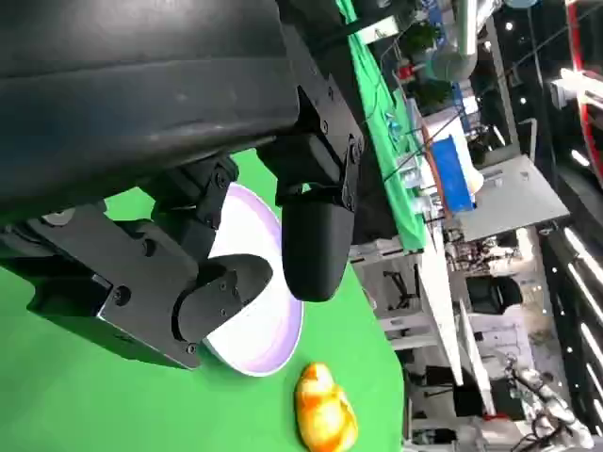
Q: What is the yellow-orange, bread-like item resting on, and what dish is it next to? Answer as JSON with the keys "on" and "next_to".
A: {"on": "green surface", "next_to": "white plate with a light purple rim"}
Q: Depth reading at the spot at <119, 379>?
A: 24.0 cm
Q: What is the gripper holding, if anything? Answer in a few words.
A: Nothing, it looks empty
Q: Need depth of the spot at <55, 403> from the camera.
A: 20.3 cm
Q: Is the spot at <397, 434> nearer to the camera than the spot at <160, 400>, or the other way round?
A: the spot at <160, 400>
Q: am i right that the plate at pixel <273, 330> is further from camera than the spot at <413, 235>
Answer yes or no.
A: no
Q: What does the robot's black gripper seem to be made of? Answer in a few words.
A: Black metal or hard plastic
